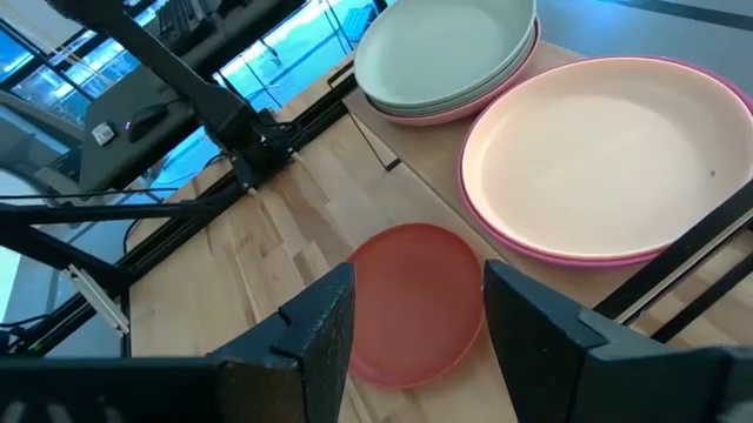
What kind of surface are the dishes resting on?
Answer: They are on a light wooden tabletop.
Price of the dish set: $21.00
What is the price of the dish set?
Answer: The dish set costs $21.00.
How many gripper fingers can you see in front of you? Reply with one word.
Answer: Two
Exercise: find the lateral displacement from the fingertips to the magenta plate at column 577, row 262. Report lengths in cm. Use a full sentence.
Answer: The TCP must translate sideways to align with the magenta plate at column 577, row 262, by 10.9 cm to the right.
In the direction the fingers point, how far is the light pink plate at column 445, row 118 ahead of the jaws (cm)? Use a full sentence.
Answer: The fingertips would draw even with the light pink plate at column 445, row 118 after a forward move of 27.5 cm.
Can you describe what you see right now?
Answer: I see a wooden tabletop with a red plate between my gripper's fingers, stacks of pale and pink dishes beyond it, and a black metal frame to the left.
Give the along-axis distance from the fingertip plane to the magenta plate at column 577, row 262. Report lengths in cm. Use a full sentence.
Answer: Along the gripper's pointing direction, the magenta plate at column 577, row 262 lies ahead of the fingertips by 11.4 cm.
